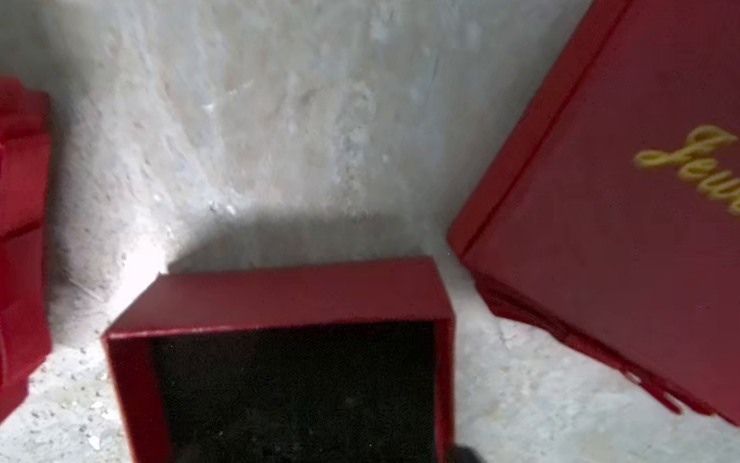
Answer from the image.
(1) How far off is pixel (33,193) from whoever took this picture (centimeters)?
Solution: Around 10.4 cm.
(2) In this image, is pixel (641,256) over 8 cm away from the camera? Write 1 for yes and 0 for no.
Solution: 1
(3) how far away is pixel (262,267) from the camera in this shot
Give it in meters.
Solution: It's roughly 0.132 m from the lens.
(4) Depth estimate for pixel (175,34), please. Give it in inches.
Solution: Somewhere near 4.4 in.
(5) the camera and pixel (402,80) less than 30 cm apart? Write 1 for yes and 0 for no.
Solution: 1
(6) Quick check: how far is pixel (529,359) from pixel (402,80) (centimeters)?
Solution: Somewhere around 8.5 cm.
